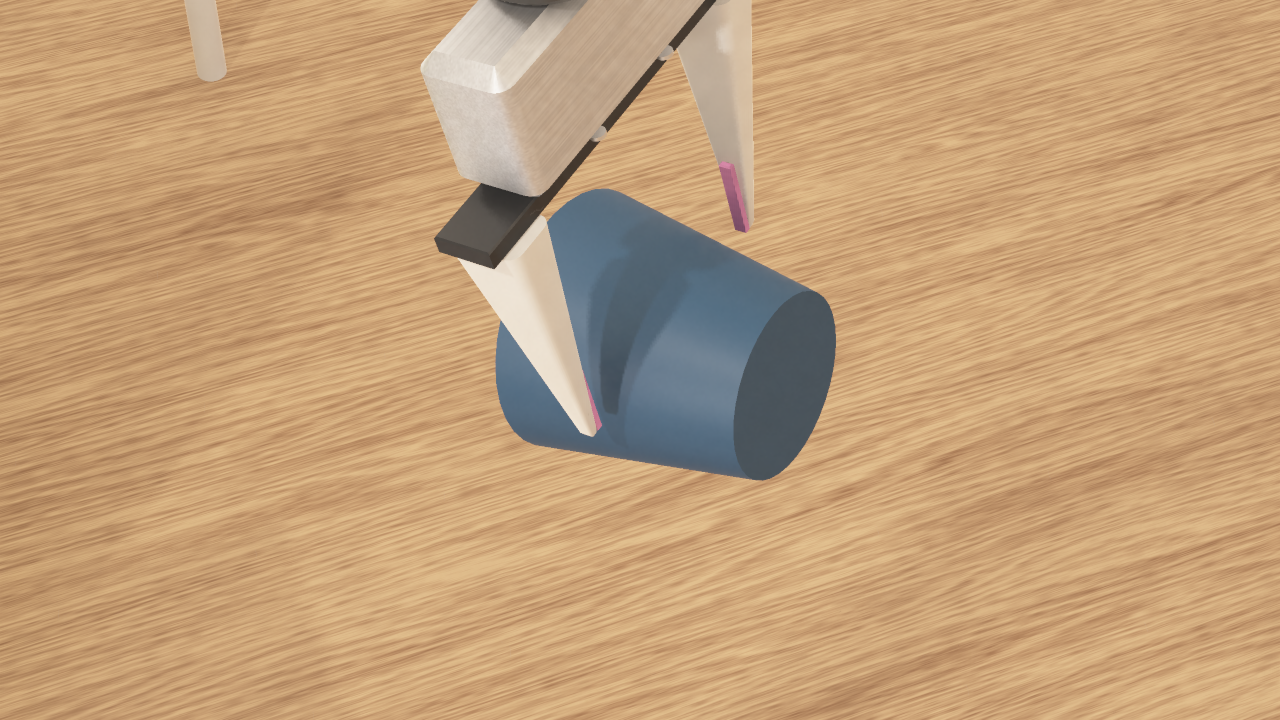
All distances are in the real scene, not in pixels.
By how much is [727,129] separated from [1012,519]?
1.174m

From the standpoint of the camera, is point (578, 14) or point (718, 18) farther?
point (718, 18)

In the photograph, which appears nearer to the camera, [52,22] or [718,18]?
[718,18]

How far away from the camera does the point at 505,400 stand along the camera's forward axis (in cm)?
66.4

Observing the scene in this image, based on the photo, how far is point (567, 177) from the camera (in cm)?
57.6

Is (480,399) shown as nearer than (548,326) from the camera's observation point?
No

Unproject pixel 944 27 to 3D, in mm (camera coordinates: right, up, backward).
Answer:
(298, 325, -2146)

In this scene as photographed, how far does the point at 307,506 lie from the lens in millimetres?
1766

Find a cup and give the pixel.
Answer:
(675, 347)

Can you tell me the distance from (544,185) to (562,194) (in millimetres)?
1436

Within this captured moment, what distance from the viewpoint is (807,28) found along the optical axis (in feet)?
7.021

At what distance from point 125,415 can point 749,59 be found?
1273 millimetres

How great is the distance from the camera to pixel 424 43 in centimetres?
211.2

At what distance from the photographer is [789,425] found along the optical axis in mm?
661

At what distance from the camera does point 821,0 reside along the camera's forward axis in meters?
2.166

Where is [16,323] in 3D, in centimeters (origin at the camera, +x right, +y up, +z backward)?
(-53.4, 3.1, -187.8)

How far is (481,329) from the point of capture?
6.193 ft

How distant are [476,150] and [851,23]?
1.631 m
